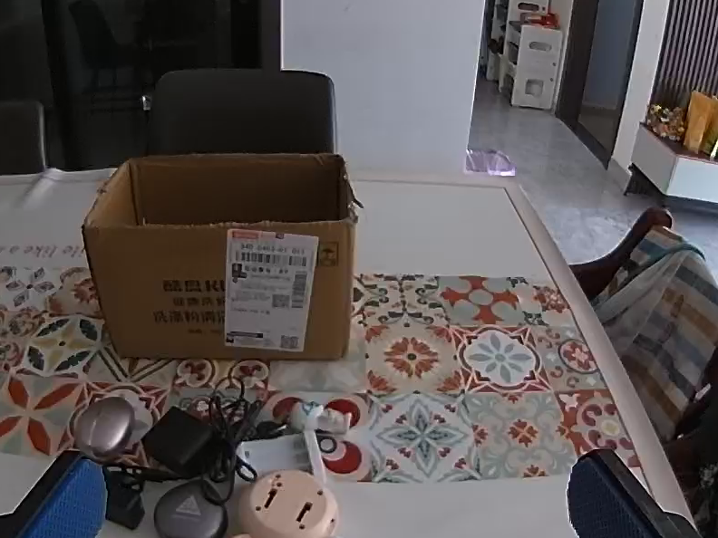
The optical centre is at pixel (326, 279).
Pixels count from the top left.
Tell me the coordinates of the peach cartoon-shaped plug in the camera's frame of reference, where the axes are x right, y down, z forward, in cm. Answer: (-3.3, 14.8, 36.3)
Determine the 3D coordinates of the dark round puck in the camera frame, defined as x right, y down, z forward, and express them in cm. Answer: (-10.4, 15.6, 36.1)
